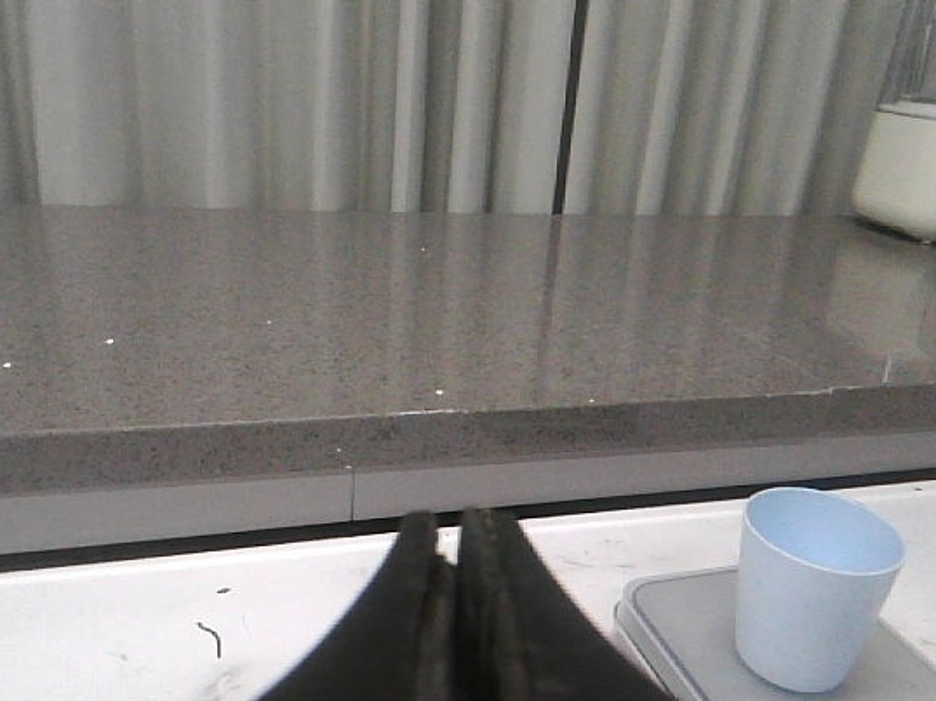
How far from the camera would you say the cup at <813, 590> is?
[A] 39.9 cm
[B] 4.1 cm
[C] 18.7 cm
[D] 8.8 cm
[A]
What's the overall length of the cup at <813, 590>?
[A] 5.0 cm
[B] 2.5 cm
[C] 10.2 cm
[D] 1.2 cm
[C]
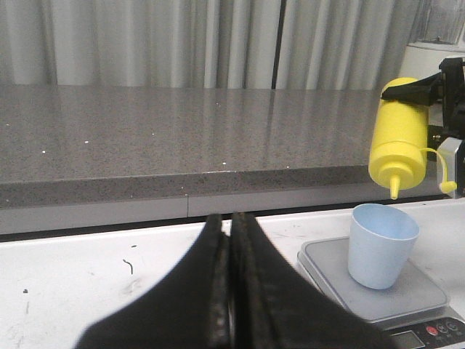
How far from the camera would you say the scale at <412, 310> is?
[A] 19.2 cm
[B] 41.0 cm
[B]
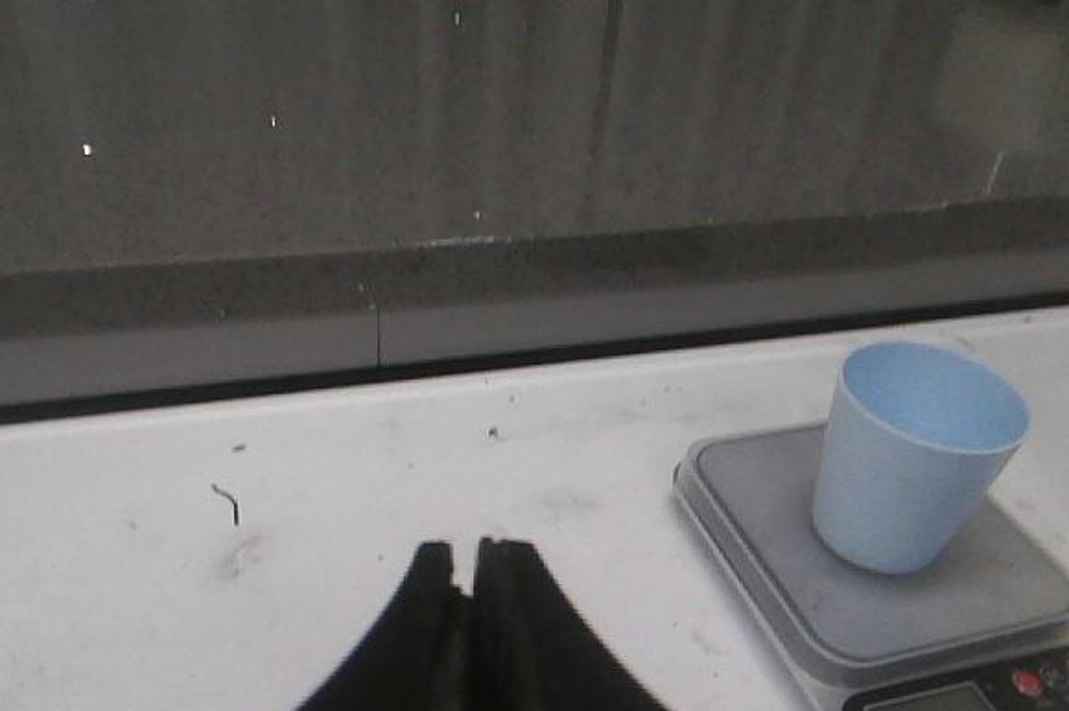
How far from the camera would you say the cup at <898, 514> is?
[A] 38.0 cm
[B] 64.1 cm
[A]
